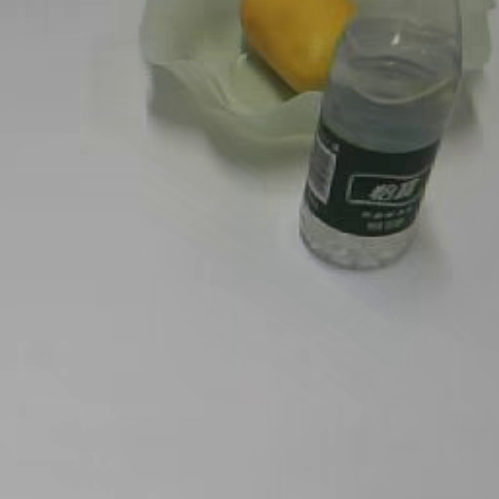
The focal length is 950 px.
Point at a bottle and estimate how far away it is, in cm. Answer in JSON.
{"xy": [395, 82], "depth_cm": 40.8}
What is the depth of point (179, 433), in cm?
41.5
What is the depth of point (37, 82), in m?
0.594
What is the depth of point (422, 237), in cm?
50.2
